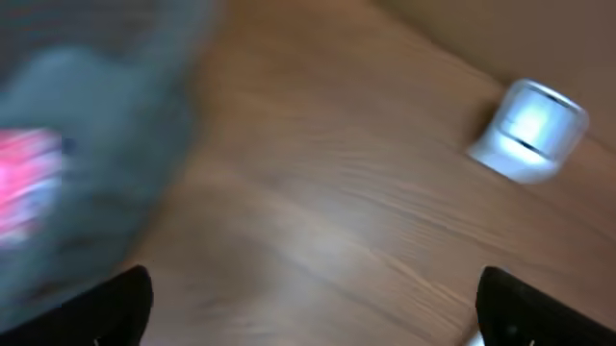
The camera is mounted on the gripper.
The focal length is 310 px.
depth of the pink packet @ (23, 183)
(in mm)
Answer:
321 millimeters
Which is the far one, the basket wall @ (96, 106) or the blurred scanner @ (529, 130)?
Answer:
the blurred scanner
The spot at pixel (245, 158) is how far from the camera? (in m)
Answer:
0.455 meters
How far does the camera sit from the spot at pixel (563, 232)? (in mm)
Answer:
522 millimeters
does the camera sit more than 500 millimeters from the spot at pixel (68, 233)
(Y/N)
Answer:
N
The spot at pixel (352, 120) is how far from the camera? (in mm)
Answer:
497 millimeters
